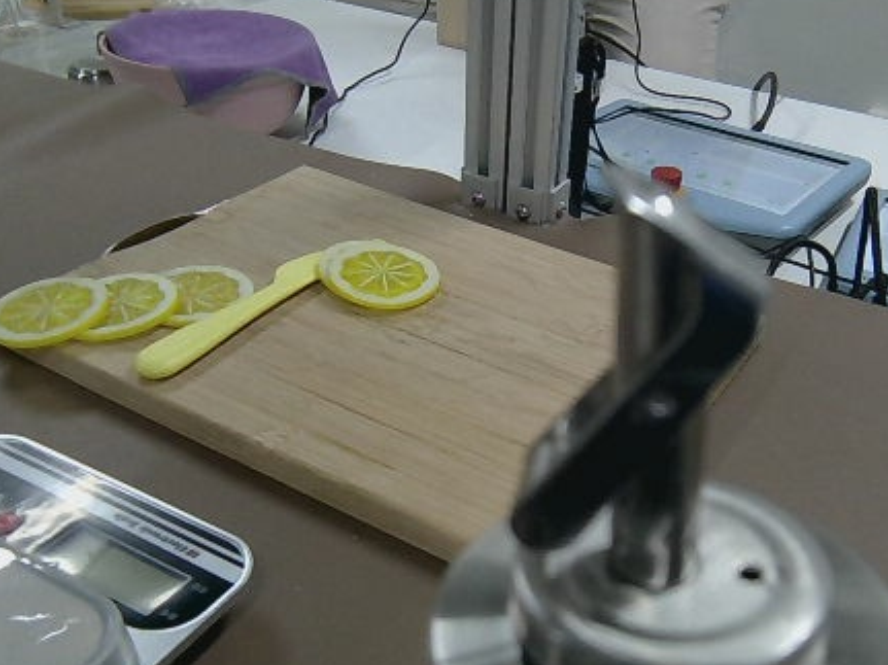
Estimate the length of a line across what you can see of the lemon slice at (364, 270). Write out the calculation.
Actual span: about 6.6 cm
Endpoints: (322, 258), (436, 292)
Span in pixels = sqrt((436 - 322)^2 + (292 - 258)^2) = 119 px
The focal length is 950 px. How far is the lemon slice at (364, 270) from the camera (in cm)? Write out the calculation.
Depth = focal length * actual span / span in pixels = 950 * 6.6 / 119 = 52.7 cm
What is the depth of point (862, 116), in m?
1.159
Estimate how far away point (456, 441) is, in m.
0.413
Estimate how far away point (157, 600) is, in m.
0.326
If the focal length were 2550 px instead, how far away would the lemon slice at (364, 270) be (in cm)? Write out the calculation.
Depth = focal length * actual span / span in pixels = 2550 * 6.6 / 119 = 141.4 cm
